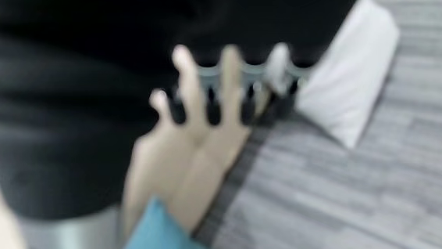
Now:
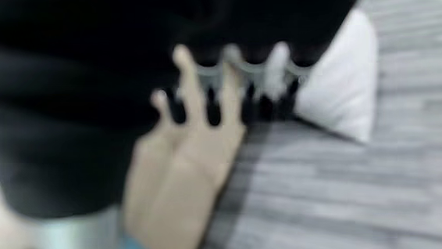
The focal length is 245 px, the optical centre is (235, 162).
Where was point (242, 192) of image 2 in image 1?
[246, 170]
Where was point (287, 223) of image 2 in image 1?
[273, 201]
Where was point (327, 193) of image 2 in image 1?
[308, 184]
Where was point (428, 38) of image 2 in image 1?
out of view
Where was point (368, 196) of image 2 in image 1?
[336, 194]
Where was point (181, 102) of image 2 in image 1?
on the gripper
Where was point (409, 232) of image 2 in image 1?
[354, 226]
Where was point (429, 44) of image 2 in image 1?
out of view
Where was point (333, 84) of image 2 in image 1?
[332, 99]
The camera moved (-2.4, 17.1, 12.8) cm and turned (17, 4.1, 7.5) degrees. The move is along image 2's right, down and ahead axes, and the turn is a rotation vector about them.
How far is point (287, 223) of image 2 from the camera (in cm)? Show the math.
In image 1: (273, 201)
Lens distortion: small
Without the rotation = (273, 201) rotated by (-17, -4.1, -7.5) degrees = (268, 276)
Shift in y = 276 - 223 = 53 px
Pixels from centre = 276 - 162 = 114 px
Depth = (focal length · move down - pixels from centre · move ahead) / shift = (245 · 17.1 - 114 · 12.8) / 53 = (4189.5 - 1459.2) / 53 = 2730.3 / 53 = 51.5 cm
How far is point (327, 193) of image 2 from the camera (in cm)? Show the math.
In image 1: (308, 184)
Lens distortion: small
Without the rotation = (308, 184) rotated by (-17, -4.1, -7.5) degrees = (301, 251)
Shift in y = 251 - 193 = 58 px
Pixels from centre = 251 - 162 = 89 px
Depth = (focal length · move down - pixels from centre · move ahead) / shift = (245 · 17.1 - 89 · 12.8) / 58 = (4189.5 - 1139.2) / 58 = 3050.3 / 58 = 52.6 cm
